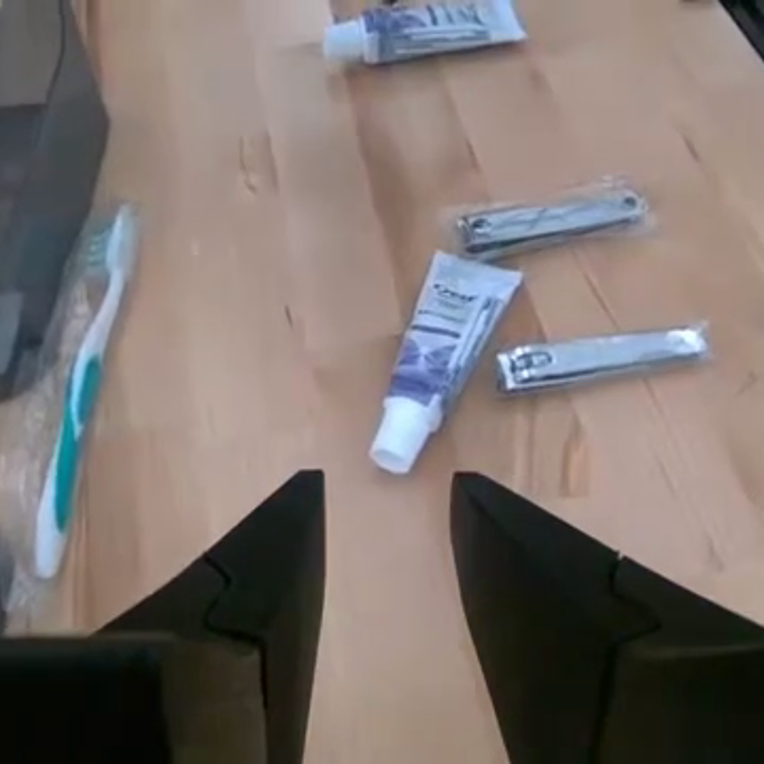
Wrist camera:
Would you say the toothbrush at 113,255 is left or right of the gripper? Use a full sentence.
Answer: To grasp the toothbrush at 113,255, the jaws have to slide left.
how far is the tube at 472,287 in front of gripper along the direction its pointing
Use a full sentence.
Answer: For the fingertips to be even with the tube at 472,287, the arm must advance 17.7 centimeters.
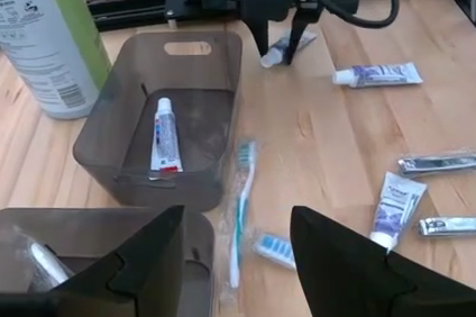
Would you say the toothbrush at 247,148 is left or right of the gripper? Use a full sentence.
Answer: To grasp the toothbrush at 247,148, the jaws have to slide right.
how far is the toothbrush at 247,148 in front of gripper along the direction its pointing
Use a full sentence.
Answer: For the fingertips to be even with the toothbrush at 247,148, the arm must advance 28.0 centimeters.
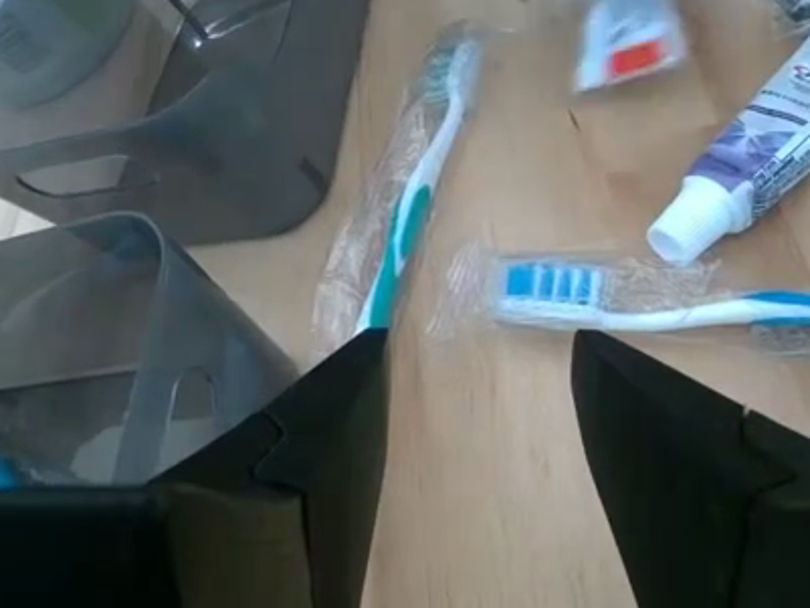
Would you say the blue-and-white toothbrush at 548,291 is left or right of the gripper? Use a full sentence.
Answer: To grasp the blue-and-white toothbrush at 548,291, the jaws have to slide right.
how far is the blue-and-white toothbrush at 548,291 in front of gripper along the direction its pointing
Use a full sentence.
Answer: For the fingertips to be even with the blue-and-white toothbrush at 548,291, the arm must advance 8.4 centimeters.
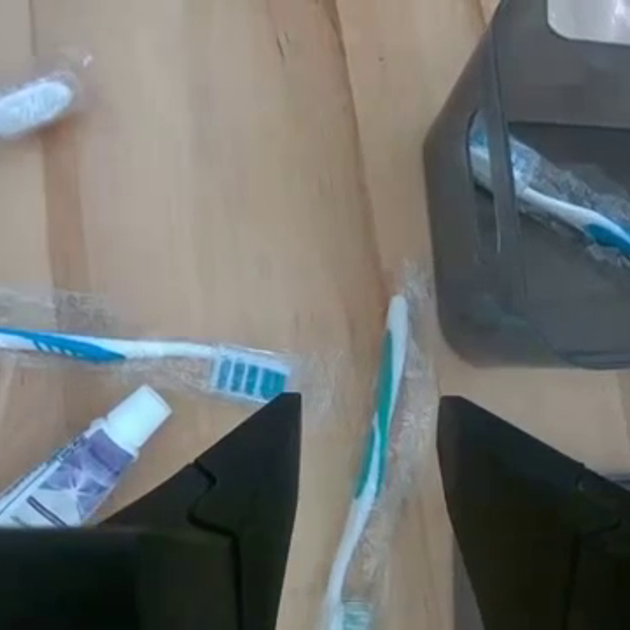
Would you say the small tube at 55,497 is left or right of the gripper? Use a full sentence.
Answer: To grasp the small tube at 55,497, the jaws have to slide left.
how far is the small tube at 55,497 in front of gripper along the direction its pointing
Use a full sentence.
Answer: For the fingertips to be even with the small tube at 55,497, the arm must advance 6.9 centimeters.
